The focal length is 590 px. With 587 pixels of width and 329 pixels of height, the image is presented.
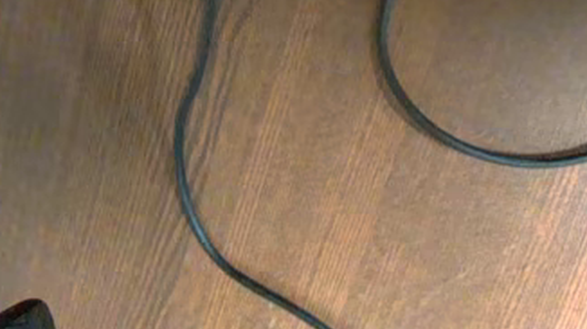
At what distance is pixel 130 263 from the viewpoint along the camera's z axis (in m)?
0.377

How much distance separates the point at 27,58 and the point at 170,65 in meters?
0.093

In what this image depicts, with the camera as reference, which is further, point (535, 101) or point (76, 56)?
point (76, 56)

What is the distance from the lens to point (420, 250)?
12.94 inches

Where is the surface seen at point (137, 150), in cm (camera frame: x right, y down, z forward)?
(-9.2, -0.9, 36.0)

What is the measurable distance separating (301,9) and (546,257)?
0.191m

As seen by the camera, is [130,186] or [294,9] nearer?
[294,9]

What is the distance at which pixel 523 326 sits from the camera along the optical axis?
12.71 inches

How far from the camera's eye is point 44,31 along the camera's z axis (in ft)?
1.177

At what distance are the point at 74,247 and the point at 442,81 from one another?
9.85 inches

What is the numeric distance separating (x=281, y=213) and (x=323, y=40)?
102 millimetres

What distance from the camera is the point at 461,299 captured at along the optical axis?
329 mm

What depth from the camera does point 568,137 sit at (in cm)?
29.6

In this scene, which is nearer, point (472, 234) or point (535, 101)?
point (535, 101)

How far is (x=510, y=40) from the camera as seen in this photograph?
0.961ft

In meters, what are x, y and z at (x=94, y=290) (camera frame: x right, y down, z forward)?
(-0.126, 0.080, 0.388)

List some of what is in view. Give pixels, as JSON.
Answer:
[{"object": "plug-ended cable", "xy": [492, 153]}]

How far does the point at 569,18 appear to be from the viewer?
0.929 feet
